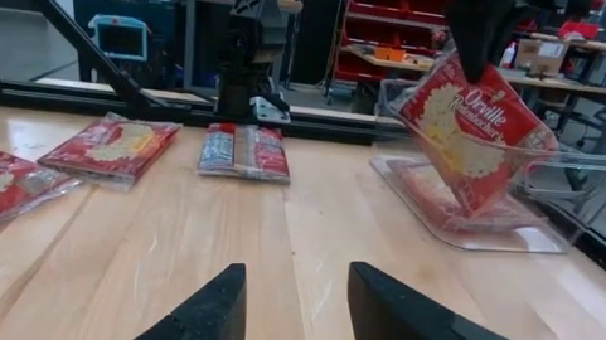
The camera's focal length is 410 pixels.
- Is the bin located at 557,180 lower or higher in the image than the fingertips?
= higher
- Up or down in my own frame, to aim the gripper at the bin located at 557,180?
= down
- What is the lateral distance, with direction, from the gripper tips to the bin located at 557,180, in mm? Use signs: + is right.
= +256
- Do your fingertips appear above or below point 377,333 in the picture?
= above
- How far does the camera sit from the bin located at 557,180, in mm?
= 360
